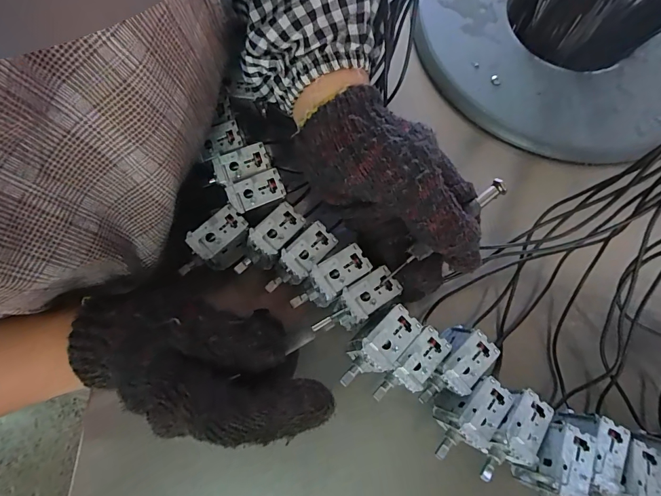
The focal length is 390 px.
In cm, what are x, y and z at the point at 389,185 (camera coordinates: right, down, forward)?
(3.4, -3.5, 21.9)

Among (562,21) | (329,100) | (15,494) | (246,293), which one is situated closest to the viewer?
(329,100)

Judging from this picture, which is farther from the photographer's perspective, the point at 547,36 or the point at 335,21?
the point at 547,36

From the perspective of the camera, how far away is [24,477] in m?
1.08

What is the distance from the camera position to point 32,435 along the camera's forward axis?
1.13 m

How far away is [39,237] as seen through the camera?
194 mm

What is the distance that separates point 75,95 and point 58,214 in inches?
2.35

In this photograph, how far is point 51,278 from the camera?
0.20 m

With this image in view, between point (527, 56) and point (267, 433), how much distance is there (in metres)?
0.39

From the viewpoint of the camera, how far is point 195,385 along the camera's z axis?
0.629 feet

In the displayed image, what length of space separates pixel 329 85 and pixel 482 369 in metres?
0.20

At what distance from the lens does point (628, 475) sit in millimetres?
218

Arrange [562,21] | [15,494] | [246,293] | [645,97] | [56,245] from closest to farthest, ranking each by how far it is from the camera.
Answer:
[56,245]
[246,293]
[645,97]
[562,21]
[15,494]

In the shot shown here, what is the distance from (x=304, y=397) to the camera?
19.6 centimetres

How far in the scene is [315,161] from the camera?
24.5cm

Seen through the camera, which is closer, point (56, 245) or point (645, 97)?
point (56, 245)

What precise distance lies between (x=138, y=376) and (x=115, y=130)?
0.12m

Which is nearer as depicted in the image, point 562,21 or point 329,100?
point 329,100

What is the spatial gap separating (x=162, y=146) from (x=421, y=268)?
0.16m

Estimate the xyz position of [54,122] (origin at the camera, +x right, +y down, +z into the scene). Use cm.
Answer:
(-12.8, -5.8, 18.3)

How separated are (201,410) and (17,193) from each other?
13.1cm

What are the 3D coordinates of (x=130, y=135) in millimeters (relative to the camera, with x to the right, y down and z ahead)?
(-100, -56, 197)

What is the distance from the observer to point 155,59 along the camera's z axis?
18.7cm
